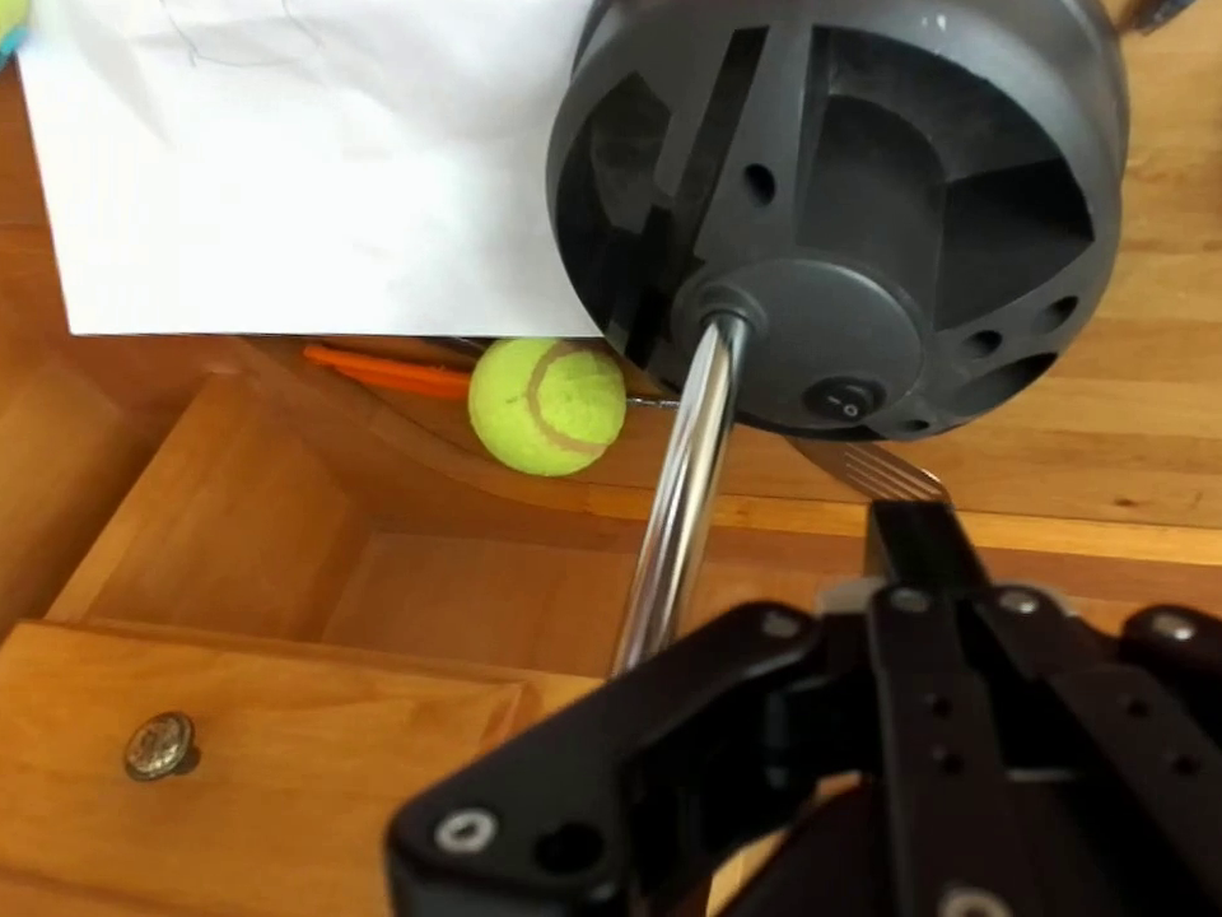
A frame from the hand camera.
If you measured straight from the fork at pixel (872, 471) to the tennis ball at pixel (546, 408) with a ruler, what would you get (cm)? roughly 14.3cm
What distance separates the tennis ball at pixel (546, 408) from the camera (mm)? 357mm.
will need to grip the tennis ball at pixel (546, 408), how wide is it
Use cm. Approximately 6.3cm.
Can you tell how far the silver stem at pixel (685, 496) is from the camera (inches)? It's roughly 8.1in from the lens.
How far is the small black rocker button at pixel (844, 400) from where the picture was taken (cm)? Roughly 25.6cm from the viewpoint.
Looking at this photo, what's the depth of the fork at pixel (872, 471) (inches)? 16.0in.
